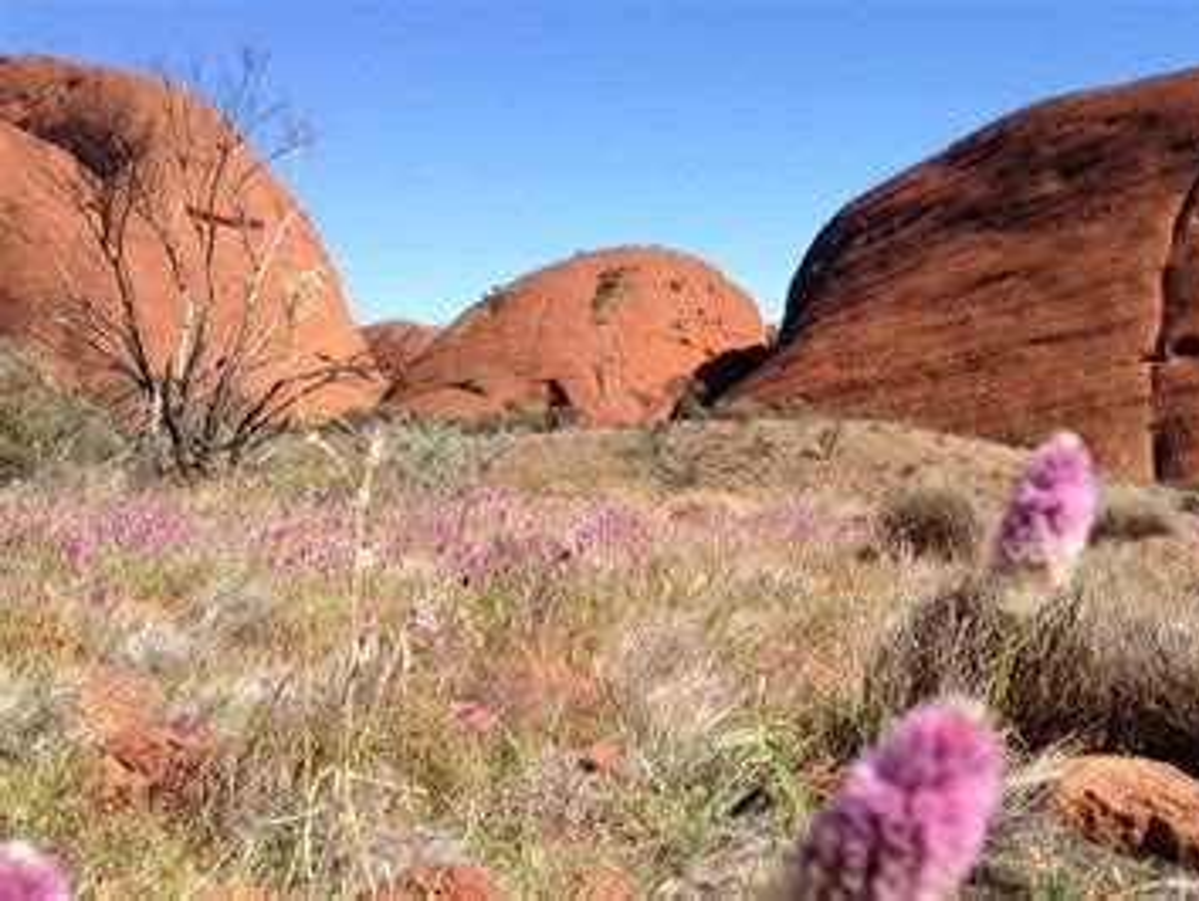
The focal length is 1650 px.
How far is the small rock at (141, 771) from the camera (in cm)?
301.0
